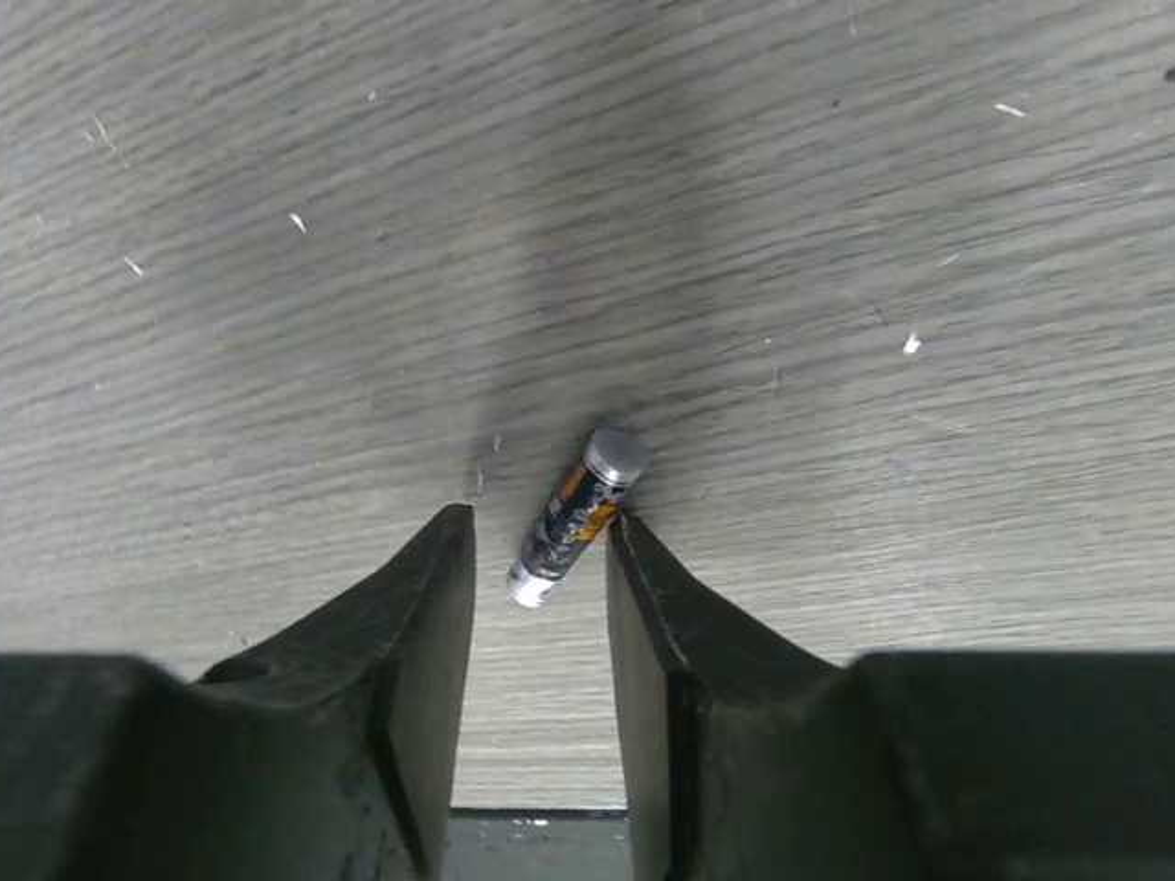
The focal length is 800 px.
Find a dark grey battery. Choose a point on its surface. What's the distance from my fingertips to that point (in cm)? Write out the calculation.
Where the fingertips would meet: at (538, 533), depth ~ 14.9 cm
Dark grey battery: at (581, 509), depth ~ 14.2 cm
Ahead = object depth - fingertip depth = 14.2 - 14.9 = -0.7 cm
Right of the fingertips ~ 0.8 cm
Down from the fingertips ~ -0.5 cm
Straight-line distance = sqrt(ahead**2 + right**2 + down**2) = sqrt((-0.7)**2 + 0.8**2 + (-0.5)**2) = 1.2 cm
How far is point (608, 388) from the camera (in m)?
0.131
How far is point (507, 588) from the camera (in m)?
0.167
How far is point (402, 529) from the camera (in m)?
0.164
